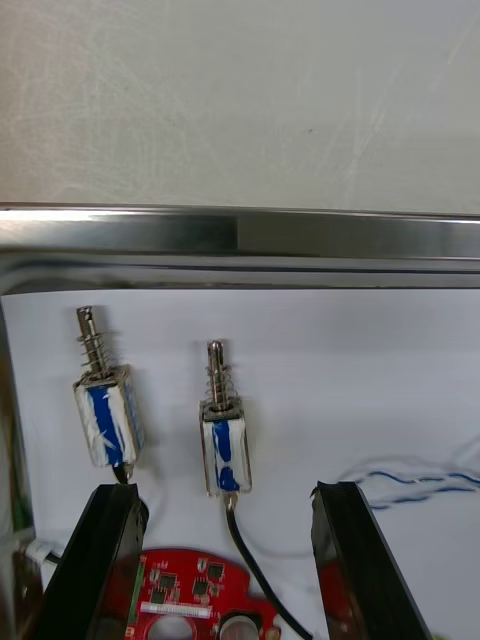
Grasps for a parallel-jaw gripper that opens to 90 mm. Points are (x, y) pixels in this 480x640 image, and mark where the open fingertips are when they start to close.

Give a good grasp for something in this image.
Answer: [[170, 446], [275, 428]]

